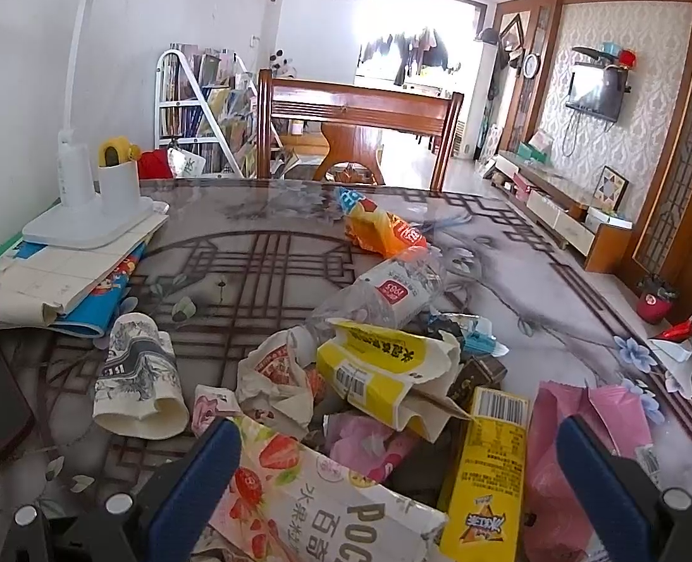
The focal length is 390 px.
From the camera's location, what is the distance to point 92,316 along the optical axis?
316mm

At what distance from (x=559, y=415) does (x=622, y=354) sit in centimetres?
28.4

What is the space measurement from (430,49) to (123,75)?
15.671 feet

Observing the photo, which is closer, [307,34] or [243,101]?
[243,101]

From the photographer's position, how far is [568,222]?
255.0cm

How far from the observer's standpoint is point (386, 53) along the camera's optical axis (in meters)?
4.41

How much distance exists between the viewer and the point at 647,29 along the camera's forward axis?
1.85 meters

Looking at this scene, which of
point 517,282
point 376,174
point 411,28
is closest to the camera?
point 517,282

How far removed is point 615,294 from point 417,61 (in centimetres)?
394.9

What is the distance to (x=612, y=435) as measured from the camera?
0.15m

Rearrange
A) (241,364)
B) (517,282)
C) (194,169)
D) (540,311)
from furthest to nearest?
(194,169) → (517,282) → (540,311) → (241,364)

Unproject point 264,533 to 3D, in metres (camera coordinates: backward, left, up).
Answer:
(-0.146, 0.041, -0.112)

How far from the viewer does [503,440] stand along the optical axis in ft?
0.61

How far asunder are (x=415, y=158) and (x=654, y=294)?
10.015 feet

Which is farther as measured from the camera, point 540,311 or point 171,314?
point 540,311

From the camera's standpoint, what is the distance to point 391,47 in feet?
14.33

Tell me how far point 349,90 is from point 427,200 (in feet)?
0.90

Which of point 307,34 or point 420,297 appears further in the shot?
point 307,34

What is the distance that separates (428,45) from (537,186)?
273.1 cm

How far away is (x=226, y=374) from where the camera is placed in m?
0.30

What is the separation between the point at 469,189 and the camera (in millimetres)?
3581

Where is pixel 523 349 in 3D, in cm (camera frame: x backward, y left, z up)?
(-35.3, -17.5, -6.7)

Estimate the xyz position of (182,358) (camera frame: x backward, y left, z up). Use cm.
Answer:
(-30.6, 14.1, -6.3)
